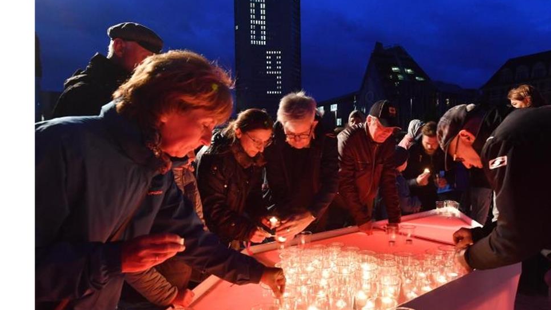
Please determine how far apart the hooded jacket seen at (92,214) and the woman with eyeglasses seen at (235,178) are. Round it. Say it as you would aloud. ninety centimetres
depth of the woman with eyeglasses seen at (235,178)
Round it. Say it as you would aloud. one hundred ninety-one centimetres
